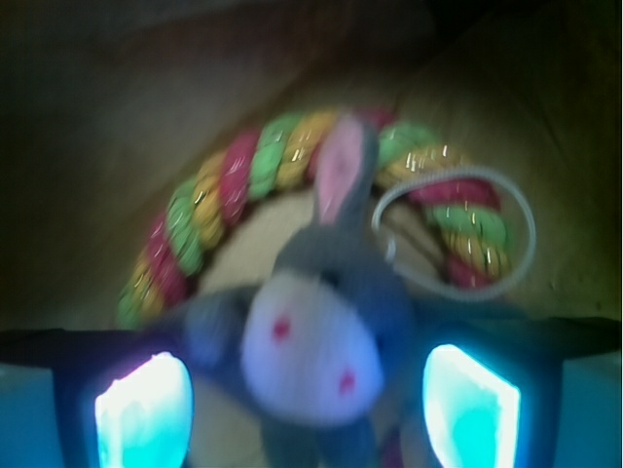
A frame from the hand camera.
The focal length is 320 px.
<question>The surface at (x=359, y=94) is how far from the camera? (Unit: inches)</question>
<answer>About 3.8 in from the camera.</answer>
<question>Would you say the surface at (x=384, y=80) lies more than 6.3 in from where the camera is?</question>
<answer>no</answer>
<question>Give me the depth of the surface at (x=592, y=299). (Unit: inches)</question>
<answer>That's 3.7 in.</answer>
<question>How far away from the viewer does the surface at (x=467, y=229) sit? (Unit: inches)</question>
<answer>Maybe 3.1 in.</answer>
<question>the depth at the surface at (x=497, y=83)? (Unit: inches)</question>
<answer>3.7 in.</answer>
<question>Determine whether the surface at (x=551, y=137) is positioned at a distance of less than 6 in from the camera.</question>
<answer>yes</answer>
